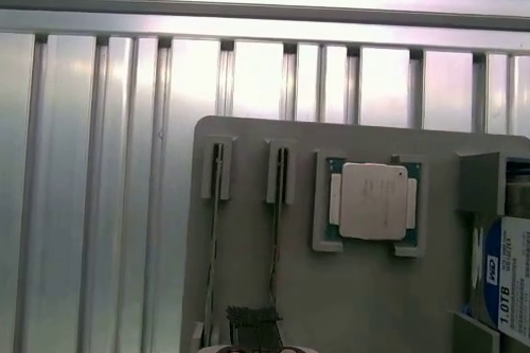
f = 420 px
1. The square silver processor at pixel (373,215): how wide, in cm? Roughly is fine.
4 cm
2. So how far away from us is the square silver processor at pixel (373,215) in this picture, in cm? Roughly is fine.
23 cm
